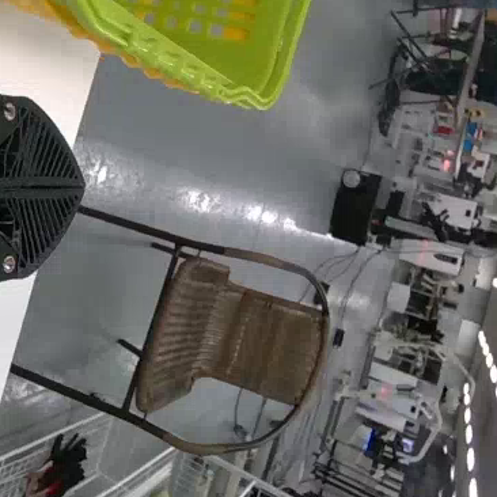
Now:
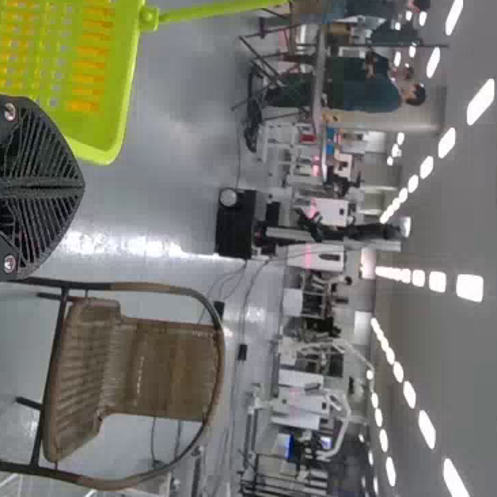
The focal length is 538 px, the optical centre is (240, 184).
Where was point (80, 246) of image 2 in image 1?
[199, 204]
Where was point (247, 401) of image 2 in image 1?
[335, 387]
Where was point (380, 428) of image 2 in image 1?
[469, 446]
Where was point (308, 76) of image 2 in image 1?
[459, 64]
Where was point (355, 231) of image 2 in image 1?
[483, 237]
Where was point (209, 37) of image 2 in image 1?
[358, 8]
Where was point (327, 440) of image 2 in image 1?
[409, 443]
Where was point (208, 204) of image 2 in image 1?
[329, 182]
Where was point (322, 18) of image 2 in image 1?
[484, 2]
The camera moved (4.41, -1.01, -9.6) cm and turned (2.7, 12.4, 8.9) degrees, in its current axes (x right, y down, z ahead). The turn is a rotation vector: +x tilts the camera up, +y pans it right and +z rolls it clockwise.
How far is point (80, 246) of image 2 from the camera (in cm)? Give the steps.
Match in image 1: (199, 204)
Lens distortion: small
With the camera's turn undone = (199, 204) rotated by (-2.7, -12.4, -8.9) degrees = (84, 246)
Disparity in x = 84 - 80 = 4 px, too small to triangulate
Estimated depth: about 229.9 cm
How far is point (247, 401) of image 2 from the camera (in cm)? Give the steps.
Match in image 1: (335, 387)
Lens distortion: small
With the camera's turn undone = (335, 387) rotated by (-2.7, -12.4, -8.9) degrees = (251, 404)
Disparity in x = 251 - 247 = 4 px, too small to triangulate
Estimated depth: about 673.2 cm
